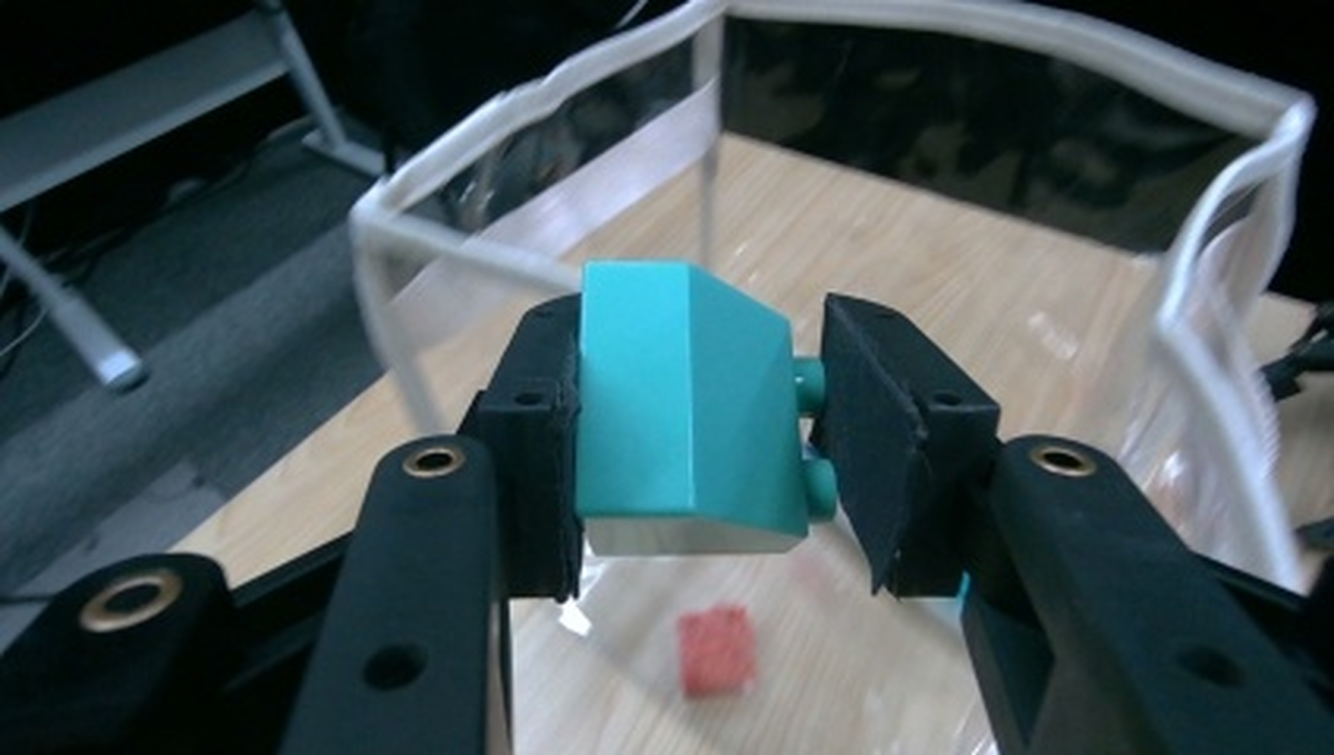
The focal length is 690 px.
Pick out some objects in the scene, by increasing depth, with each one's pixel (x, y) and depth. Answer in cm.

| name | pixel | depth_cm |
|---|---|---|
| red block | [715, 646] | 29.1 |
| gray metal desk | [45, 146] | 148.7 |

